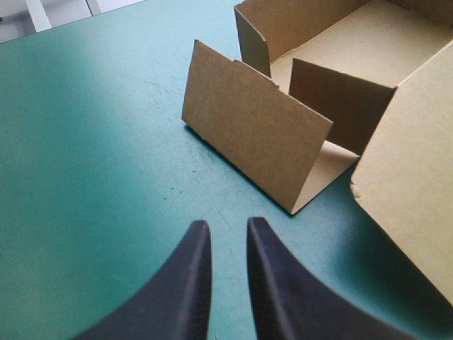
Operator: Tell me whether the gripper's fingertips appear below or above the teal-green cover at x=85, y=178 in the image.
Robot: Below.
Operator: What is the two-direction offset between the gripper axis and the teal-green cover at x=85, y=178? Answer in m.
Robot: Left 0.152 m; down 0.092 m.
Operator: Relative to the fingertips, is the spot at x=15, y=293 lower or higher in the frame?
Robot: Lower.
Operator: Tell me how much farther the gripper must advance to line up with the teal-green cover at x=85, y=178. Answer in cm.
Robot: 25.4 cm.
